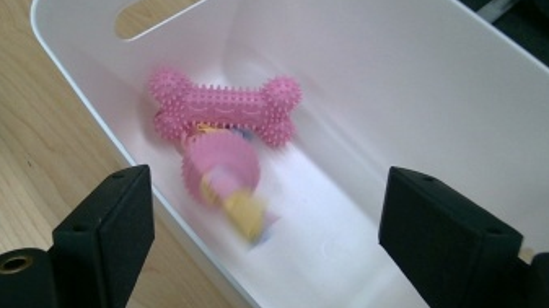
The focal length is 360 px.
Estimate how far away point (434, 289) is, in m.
0.079
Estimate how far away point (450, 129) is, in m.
0.228
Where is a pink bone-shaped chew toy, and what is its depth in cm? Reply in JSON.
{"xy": [225, 108], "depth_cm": 26.9}
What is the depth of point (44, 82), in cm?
32.2
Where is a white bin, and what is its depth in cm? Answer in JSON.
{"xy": [432, 100], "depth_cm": 22.6}
